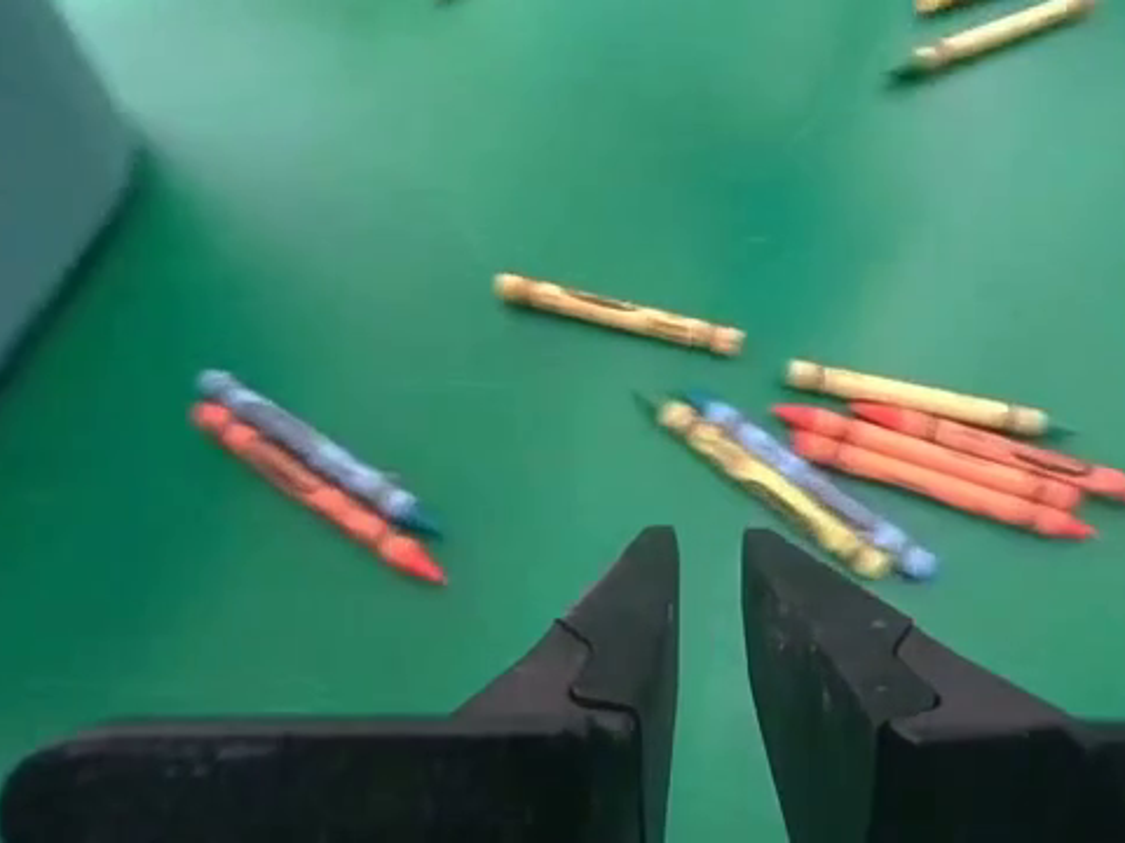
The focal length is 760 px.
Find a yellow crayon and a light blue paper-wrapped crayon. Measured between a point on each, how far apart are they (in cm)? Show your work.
Yellow crayon: at (523, 291), depth ≈ 24.5 cm
Light blue paper-wrapped crayon: at (284, 429), depth ≈ 22.8 cm
Gap across the image ≈ 8.2 cm
Depth gap = 24.5 - 22.8 = 1.7 cm
Distance = sqrt(gap across the image^2 + depth gap^2) = sqrt(8.2^2 + 1.7^2) = 8.4 cm
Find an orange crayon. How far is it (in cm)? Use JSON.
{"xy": [1100, 481], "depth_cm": 22.7}
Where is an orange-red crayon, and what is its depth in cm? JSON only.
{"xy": [397, 549], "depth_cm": 21.6}
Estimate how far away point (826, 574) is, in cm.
8.9
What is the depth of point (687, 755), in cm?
20.5
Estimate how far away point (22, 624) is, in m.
0.213
